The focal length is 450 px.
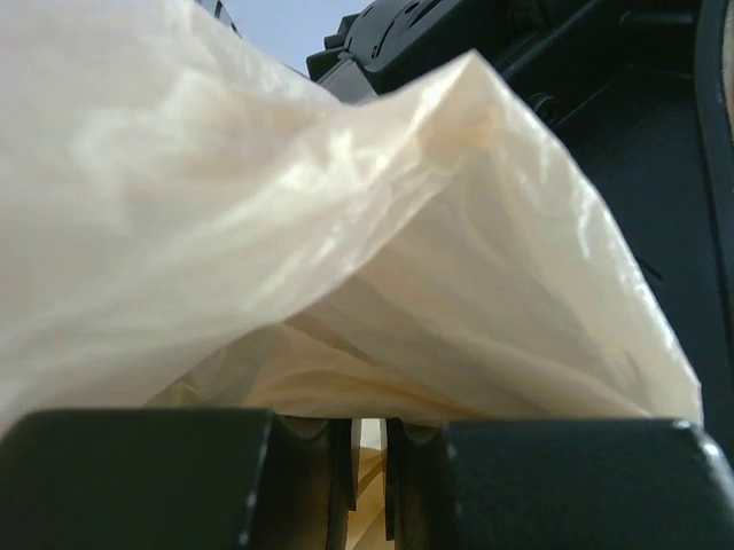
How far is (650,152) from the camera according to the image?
7.2 cm

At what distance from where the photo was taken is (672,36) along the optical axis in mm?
79

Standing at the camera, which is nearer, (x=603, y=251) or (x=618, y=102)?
(x=603, y=251)

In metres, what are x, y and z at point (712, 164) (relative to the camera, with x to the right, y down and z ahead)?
(0.047, -0.016, 0.061)

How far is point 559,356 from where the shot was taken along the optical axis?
0.204ft

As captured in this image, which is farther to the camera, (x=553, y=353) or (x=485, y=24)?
(x=485, y=24)

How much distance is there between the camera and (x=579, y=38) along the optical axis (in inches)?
3.39

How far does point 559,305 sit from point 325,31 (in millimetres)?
606

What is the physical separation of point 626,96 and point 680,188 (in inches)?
1.10

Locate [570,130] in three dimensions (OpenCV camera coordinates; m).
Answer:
(0.039, -0.029, 0.089)

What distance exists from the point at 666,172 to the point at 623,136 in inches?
0.52

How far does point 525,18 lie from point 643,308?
2.69 inches

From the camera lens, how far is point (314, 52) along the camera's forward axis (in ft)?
1.911

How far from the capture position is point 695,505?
33 mm

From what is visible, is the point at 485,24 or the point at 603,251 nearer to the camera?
the point at 603,251

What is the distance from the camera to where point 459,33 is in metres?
0.100

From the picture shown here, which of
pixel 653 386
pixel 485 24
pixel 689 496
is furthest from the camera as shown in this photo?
pixel 485 24

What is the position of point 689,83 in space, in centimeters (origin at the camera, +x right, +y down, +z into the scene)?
(5.3, -3.3, 7.5)

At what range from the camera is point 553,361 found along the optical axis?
6.0 centimetres

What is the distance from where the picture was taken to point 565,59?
0.087 metres

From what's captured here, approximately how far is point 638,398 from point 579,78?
6.5cm

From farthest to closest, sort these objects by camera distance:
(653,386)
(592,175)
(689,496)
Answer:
(592,175) > (653,386) > (689,496)
